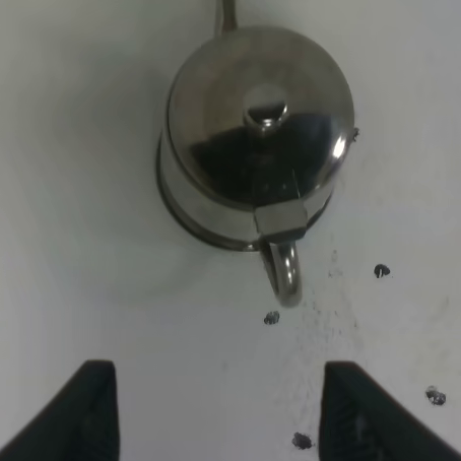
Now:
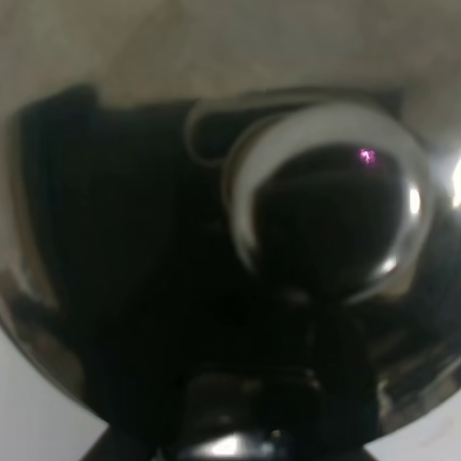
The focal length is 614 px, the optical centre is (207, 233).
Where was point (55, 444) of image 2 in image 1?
[175, 343]
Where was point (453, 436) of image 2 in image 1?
[453, 311]
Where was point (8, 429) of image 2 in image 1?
[144, 336]
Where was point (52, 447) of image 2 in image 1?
[173, 346]
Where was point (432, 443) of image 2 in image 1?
[439, 318]
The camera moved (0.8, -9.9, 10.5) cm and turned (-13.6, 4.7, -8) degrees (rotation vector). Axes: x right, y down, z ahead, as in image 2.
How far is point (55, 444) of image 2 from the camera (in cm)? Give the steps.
In image 1: (175, 343)
Lens distortion: small
With the camera's turn undone = (175, 343) rotated by (13.6, -4.7, 8) degrees = (120, 188)
Disparity in y = 188 - 444 = -256 px
Pixels from centre = 188 - 233 = -45 px
Depth = (focal length × move down - pixels from centre × move ahead) / disparity = (614 × (-9.9) - (-45) × 10.5) / (-256) = (-6078.6 - (-472.5)) / (-256) = -5606.1 / (-256) = 21.9 cm
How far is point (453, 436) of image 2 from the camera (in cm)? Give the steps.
In image 1: (453, 311)
Lens distortion: small
With the camera's turn undone = (453, 311) rotated by (13.6, -4.7, 8) degrees = (392, 194)
Disparity in y = 194 - 436 = -242 px
Pixels from centre = 194 - 233 = -39 px
Depth = (focal length × move down - pixels from centre × move ahead) / disparity = (614 × (-9.9) - (-39) × 10.5) / (-242) = (-6078.6 - (-409.5)) / (-242) = -5669.1 / (-242) = 23.4 cm
